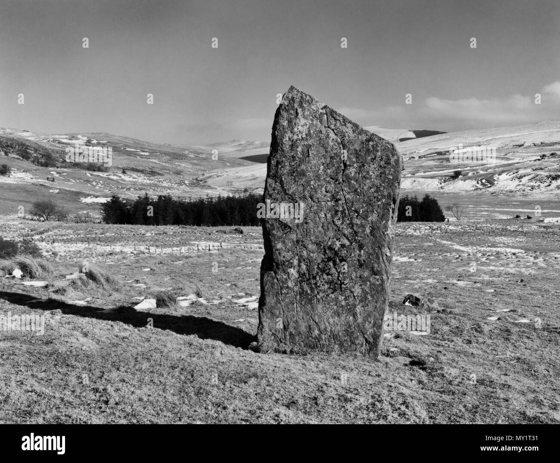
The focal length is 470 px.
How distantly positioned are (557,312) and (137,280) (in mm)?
11551

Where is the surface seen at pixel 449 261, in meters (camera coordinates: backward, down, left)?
(-21.59, 1.37, -7.73)

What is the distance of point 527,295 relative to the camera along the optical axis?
43.5ft

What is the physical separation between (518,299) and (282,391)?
9375mm

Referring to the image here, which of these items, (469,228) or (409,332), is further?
(469,228)

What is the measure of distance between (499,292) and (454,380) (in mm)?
8000

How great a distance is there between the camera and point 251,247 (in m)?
28.0

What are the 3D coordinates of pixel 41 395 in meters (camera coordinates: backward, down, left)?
(-5.39, 1.87, 2.73)

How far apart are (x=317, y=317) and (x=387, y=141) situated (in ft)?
10.2

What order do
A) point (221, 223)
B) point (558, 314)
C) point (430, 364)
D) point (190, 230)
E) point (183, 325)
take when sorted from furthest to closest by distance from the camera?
point (221, 223) > point (190, 230) > point (558, 314) > point (183, 325) > point (430, 364)

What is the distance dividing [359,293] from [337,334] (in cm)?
77

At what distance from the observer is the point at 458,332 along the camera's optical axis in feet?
31.0

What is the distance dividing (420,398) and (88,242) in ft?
78.6

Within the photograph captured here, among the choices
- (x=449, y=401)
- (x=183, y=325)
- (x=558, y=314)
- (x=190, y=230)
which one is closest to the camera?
(x=449, y=401)

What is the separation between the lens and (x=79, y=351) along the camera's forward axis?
22.6ft

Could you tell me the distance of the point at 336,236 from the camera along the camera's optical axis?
770cm

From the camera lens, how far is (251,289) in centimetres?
1365

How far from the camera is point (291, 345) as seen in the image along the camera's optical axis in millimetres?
7824

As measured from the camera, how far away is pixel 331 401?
227 inches

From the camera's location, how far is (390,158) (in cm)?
764

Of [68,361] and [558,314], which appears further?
[558,314]

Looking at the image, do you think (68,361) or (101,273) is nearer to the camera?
(68,361)
